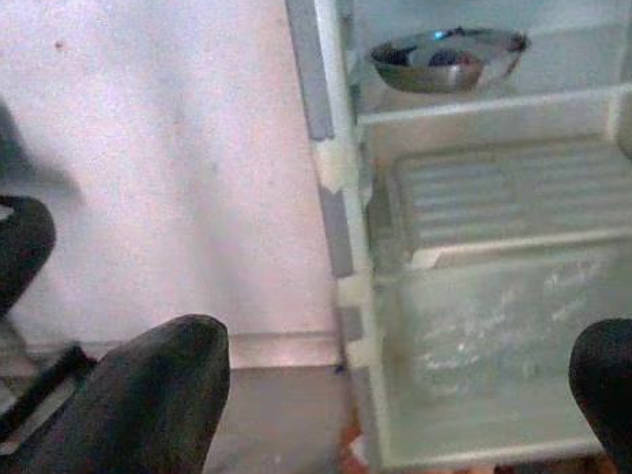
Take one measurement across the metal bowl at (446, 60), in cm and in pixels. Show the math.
Physical size ≈ 13.3 cm
Edges: (376, 68), (522, 52)
Apparent size = √((522 - 376)² + (68 - 52)²) = 147 px
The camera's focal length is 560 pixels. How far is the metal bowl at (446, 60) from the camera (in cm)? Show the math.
Distance = focal length × physical size / apparent size = 560 × 13.3 / 147 = 50.7 cm
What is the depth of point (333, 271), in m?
0.486
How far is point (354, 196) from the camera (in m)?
0.440
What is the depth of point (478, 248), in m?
0.578
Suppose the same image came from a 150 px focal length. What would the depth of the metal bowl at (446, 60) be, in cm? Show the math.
Distance = focal length × physical size / apparent size = 150 × 13.3 / 147 = 13.6 cm
